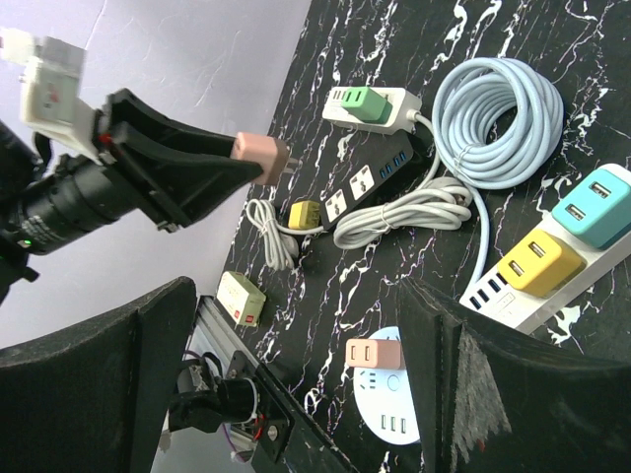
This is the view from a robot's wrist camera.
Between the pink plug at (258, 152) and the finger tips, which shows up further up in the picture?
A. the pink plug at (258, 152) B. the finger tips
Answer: A
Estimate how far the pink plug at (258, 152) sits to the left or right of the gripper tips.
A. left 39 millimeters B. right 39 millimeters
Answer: A
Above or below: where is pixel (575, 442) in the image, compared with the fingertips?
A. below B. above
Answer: A
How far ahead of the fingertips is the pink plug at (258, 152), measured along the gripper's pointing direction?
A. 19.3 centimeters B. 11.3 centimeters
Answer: A
